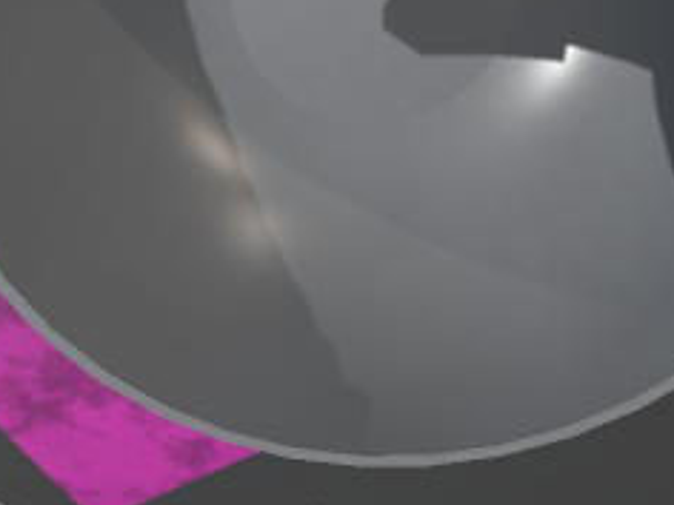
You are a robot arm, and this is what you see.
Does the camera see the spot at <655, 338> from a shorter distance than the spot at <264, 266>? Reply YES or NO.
YES

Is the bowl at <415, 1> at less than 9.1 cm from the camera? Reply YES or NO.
NO

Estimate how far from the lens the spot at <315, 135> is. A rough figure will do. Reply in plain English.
It's roughly 20 cm from the lens.

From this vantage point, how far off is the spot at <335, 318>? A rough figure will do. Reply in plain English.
Roughly 20 cm.

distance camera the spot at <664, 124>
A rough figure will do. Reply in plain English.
The camera is 18 cm from the spot at <664, 124>.

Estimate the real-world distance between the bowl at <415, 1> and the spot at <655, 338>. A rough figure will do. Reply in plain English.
Looks like 9 cm.

